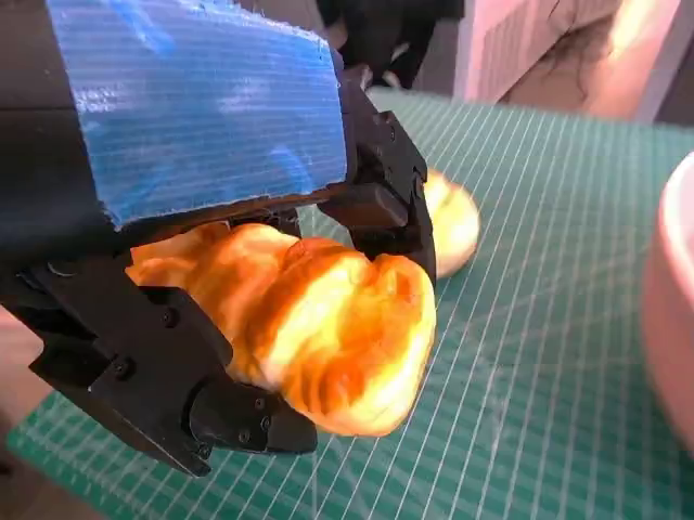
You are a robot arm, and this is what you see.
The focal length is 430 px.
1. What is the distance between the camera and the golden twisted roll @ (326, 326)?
Around 120 millimetres.
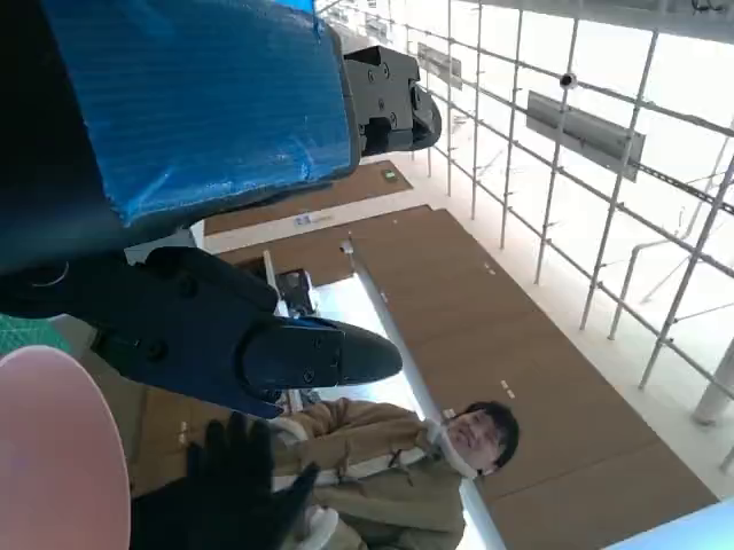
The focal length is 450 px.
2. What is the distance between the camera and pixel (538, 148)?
Around 3374 millimetres.
